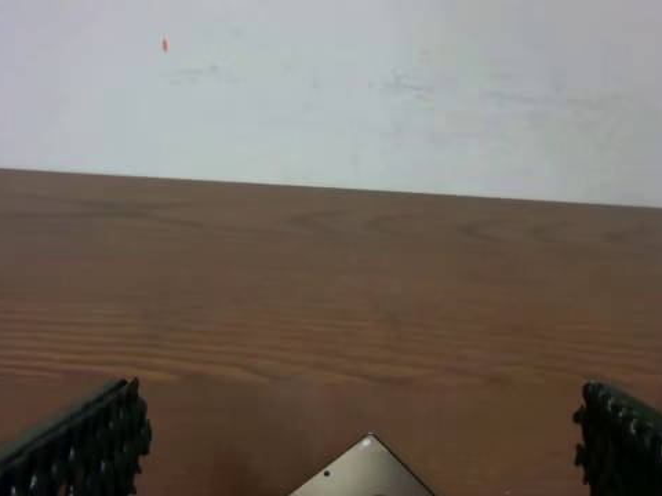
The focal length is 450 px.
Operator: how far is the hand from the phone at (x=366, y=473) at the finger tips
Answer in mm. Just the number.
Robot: 186
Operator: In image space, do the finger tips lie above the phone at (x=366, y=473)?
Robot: yes
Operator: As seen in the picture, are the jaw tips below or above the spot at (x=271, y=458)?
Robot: above
